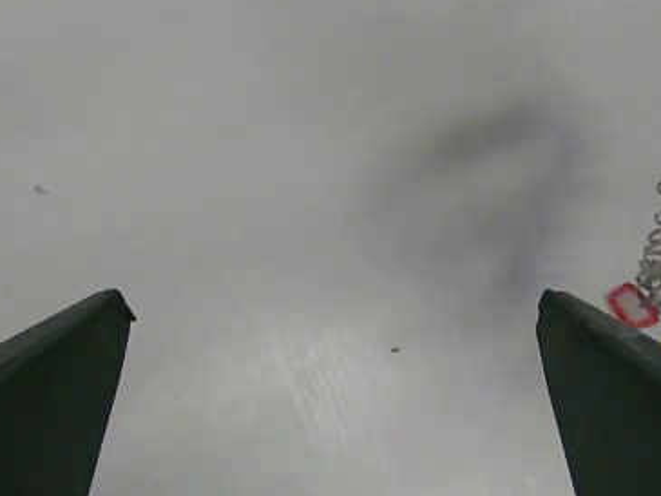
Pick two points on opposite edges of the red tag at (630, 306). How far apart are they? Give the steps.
Real span ≈ 2.8 cm
Endpoints: (614, 290), (648, 324)
Span in pixels = √((648 − 614)² + (324 − 290)²) = 48 px
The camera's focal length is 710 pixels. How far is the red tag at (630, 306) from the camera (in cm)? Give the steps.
Distance from the camera = focal length × real span / span in pixels = 710 × 2.8 / 48 = 41.4 cm
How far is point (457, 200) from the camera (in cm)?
39.3
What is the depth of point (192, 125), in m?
0.374
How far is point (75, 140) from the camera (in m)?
0.359
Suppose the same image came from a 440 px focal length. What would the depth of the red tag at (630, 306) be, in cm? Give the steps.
Distance from the camera = focal length × real span / span in pixels = 440 × 2.8 / 48 = 25.7 cm
